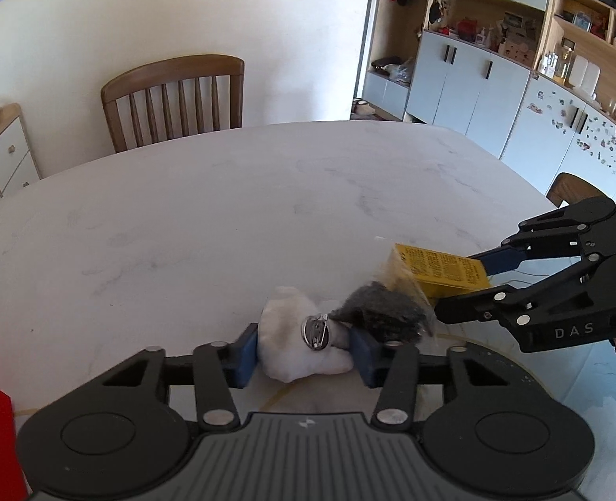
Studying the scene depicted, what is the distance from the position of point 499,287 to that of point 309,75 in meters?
1.139

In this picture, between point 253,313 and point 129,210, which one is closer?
point 253,313

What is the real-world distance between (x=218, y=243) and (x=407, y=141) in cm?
32.0

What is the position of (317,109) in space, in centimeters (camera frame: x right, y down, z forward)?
(4.2, -59.6, 115.8)

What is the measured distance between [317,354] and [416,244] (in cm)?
14.6

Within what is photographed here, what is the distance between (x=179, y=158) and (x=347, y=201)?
0.197 meters

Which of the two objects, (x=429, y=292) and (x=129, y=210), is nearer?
(x=429, y=292)

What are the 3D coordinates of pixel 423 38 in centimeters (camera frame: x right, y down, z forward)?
(95.4, -175.6, 184.0)

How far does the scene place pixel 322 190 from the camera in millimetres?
282

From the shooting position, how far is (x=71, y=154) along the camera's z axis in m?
0.747

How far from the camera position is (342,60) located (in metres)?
1.033

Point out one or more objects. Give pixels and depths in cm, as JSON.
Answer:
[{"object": "white marble table", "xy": [230, 218], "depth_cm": 24.2}, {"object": "round metal pin", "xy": [316, 332], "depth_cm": 14.2}]

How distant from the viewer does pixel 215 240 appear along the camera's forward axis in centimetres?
22.2

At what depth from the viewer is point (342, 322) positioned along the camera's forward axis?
0.148 metres

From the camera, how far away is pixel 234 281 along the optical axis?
0.197 meters

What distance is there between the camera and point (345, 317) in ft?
0.478

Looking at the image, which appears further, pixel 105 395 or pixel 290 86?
pixel 290 86

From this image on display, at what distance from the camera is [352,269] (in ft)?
0.707
